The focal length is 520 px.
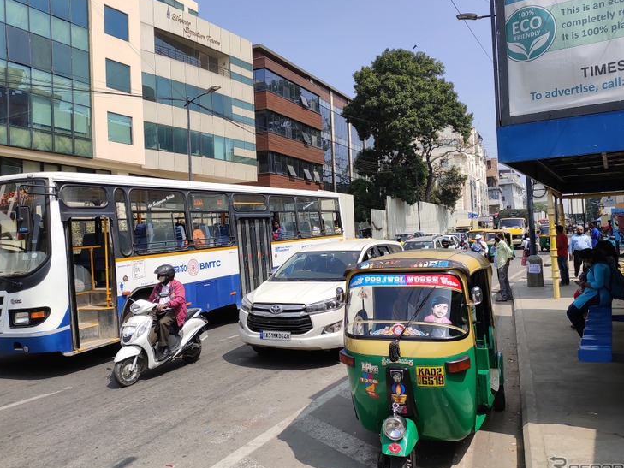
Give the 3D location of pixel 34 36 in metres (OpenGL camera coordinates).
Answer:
(-12.91, 9.21, -23.88)

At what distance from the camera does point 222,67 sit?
3763 cm

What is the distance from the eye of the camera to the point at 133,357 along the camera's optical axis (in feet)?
23.3

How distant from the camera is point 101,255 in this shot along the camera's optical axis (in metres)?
9.67

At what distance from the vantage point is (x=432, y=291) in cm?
442

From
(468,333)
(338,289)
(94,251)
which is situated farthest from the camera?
(94,251)

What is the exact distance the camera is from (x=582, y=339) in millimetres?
5598

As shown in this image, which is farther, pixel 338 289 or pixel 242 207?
pixel 242 207

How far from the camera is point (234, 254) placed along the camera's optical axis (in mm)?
12022

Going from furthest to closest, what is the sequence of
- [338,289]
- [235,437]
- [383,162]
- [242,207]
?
[383,162]
[242,207]
[338,289]
[235,437]

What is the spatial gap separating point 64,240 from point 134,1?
1039 inches

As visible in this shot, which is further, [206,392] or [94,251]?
[94,251]

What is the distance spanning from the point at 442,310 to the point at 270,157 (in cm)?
3981

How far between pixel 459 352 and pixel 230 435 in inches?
100

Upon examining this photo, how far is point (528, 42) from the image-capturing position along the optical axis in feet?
17.9

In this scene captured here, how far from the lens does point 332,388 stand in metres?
6.72

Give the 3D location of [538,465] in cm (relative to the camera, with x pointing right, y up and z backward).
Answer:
(189, -192, -431)

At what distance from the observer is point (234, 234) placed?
1213 centimetres

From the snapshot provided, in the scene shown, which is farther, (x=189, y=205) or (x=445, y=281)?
(x=189, y=205)

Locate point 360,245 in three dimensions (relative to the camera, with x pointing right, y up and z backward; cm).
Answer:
(92, -22, -967)

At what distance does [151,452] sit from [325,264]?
4878 mm

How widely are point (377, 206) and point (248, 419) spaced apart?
3968 cm

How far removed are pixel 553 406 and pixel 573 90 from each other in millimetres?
3361
